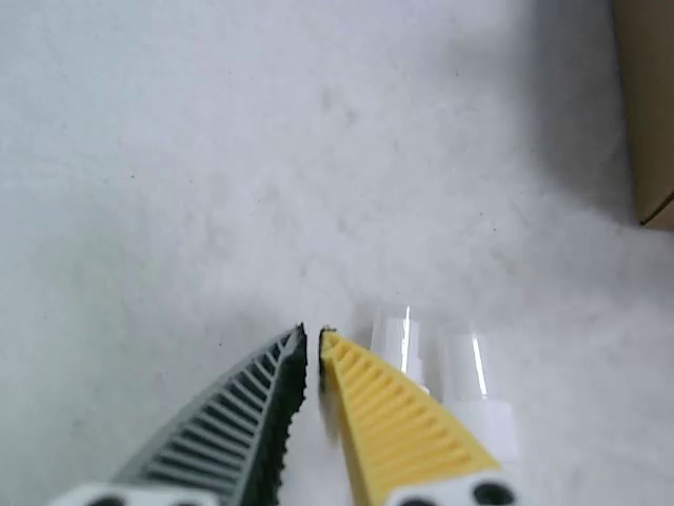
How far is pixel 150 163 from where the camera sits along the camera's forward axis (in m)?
0.20

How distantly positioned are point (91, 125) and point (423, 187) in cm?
15.3

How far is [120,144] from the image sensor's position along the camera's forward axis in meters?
0.21

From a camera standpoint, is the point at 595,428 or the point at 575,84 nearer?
the point at 595,428

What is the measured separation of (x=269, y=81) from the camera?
21.7 centimetres

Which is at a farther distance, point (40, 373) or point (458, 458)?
point (40, 373)

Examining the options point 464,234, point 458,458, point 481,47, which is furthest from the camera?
point 481,47

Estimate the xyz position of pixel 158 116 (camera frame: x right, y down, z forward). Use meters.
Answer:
(-0.081, -0.062, 0.216)

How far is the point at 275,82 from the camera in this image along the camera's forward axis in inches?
8.54

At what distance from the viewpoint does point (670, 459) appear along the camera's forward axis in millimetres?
139

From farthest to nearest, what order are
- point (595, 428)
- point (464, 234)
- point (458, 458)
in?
point (464, 234) > point (595, 428) > point (458, 458)

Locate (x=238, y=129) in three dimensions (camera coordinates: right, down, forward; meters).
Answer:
(-0.044, -0.054, 0.208)

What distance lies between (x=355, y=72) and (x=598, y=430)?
168 mm

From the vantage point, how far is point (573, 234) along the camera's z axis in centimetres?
17.1

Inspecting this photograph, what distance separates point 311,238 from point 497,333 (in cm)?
7.5

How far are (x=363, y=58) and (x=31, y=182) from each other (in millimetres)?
157

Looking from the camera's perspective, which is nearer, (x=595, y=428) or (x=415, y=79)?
(x=595, y=428)

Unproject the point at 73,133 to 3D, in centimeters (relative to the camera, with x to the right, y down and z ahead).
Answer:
(-12.1, -5.5, 21.7)

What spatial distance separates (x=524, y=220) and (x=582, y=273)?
27mm

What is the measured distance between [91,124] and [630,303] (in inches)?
9.10

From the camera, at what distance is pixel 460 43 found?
0.704ft

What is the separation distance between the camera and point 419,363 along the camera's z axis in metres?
0.16

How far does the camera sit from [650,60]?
167mm
